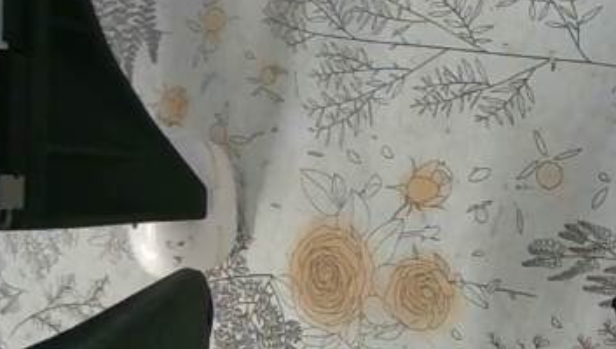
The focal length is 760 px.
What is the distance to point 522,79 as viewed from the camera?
0.25m

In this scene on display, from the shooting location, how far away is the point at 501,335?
250 mm

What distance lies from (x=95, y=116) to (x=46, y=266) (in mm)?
184

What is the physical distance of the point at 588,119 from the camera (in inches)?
9.28

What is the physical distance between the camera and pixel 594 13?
0.24 m

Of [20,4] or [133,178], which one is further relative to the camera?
[133,178]

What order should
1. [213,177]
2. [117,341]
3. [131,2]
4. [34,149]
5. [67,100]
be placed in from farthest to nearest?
1. [131,2]
2. [213,177]
3. [67,100]
4. [34,149]
5. [117,341]

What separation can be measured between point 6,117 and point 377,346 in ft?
0.48

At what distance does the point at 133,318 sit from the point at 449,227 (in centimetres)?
16.7

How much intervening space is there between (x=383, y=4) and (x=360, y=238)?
0.296 feet

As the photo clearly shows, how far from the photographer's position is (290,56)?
0.32 metres

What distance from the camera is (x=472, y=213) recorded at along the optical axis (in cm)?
26.0

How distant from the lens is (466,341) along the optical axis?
0.848 feet

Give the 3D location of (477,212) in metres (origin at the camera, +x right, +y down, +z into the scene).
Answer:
(0.060, 0.013, 0.259)

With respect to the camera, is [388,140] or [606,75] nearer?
[606,75]

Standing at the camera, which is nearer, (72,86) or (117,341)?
(117,341)

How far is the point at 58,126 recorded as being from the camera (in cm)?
24.6

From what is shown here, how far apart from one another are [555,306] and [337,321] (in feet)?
0.29

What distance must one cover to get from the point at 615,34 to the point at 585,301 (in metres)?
0.09

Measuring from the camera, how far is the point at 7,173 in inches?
8.74

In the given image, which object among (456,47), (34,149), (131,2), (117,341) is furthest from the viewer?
(131,2)

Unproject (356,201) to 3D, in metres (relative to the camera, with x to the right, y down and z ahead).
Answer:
(0.020, 0.011, 0.292)

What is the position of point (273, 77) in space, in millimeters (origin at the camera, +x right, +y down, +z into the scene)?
(-13, -40, 323)
